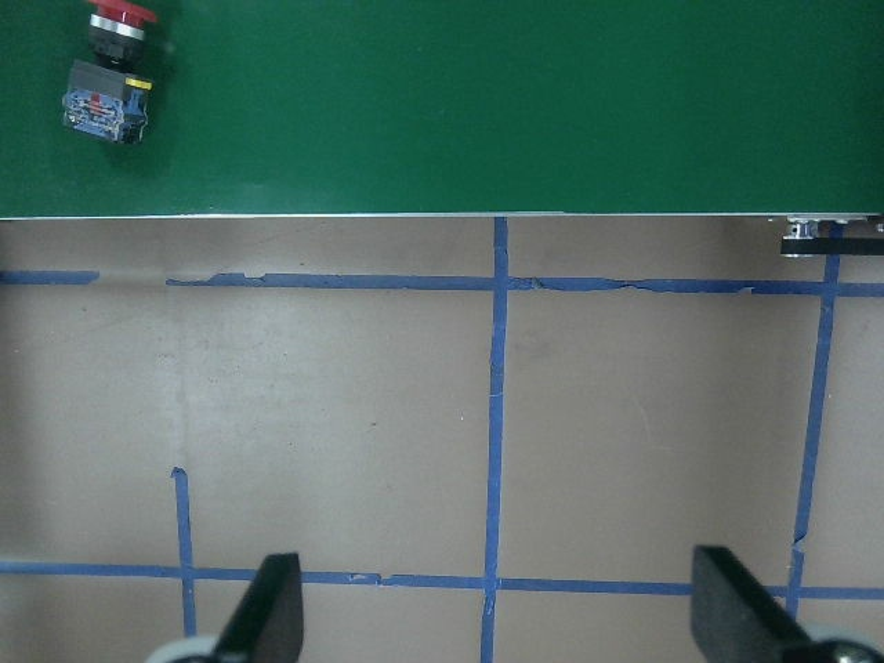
Q: How much do I need to move up or down, in my own frame, to center the gripper on the red-capped button near (x=112, y=76)?
1: 180mm down
2: 180mm up
A: 2
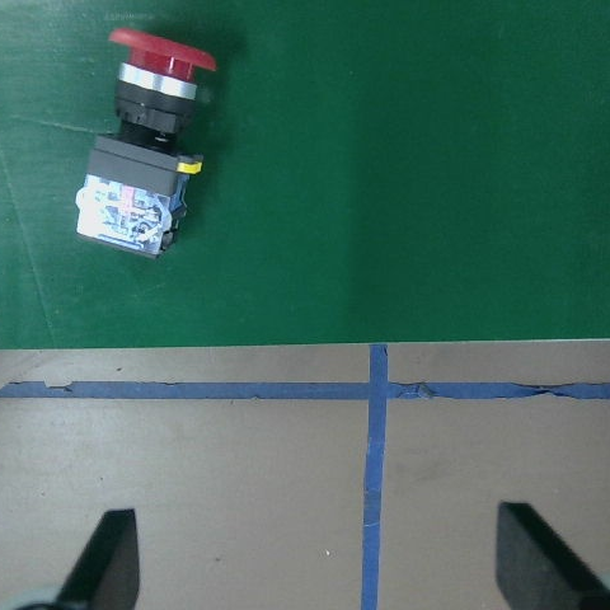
Q: How much do I need to move up or down, in my own frame, to center the gripper on the red button near (x=142, y=167)?
1: 101mm up
2: 101mm down
A: 1
